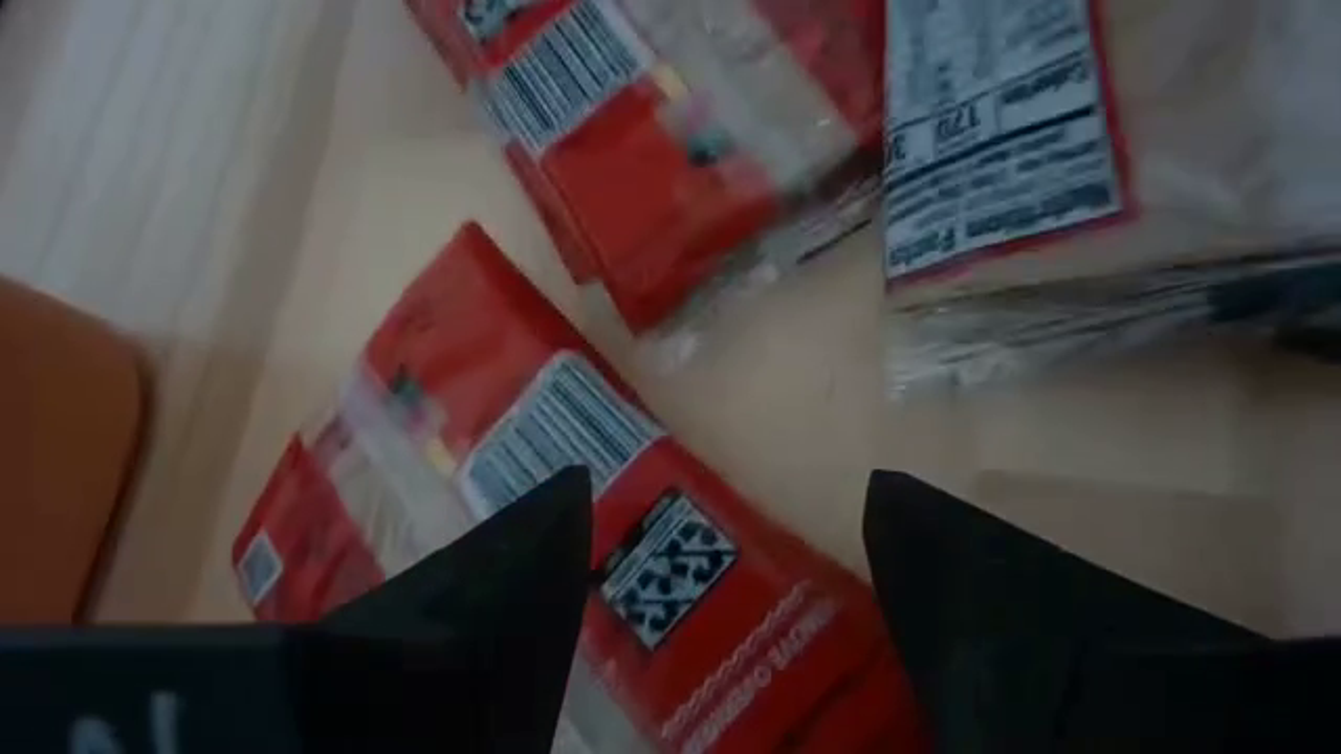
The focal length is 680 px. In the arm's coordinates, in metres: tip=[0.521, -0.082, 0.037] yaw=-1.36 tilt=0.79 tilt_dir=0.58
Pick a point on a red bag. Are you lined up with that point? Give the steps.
Red bag: at (686, 491)
Going straight down, the gripper lands at: (752, 512)
Error right in the image ≈ -0.011 m
Error up in the image ≈ 0.004 m
Image right, in the arm's axes = (cos(yaw), sin(yaw)) = (cos(-1.36), sin(-1.36)) = (0.209, -0.978)
Image up, in the arm's axes = (-sin(yaw), cos(yaw)) = (0.978, 0.209)
Move = error right * image right + error up * image up = -0.011 * (0.209, -0.978) + 0.004 * (0.978, 0.209) = (0.002, 0.012) m
New position = tip + move = (0.521, -0.082) + (0.002, 0.012) = (0.523, -0.070) m
Distance to move = sqrt(0.002^2 + 0.012^2) = 0.012 m
Lined up (within 0.02 m)? 0.012 < 0.02, so yes
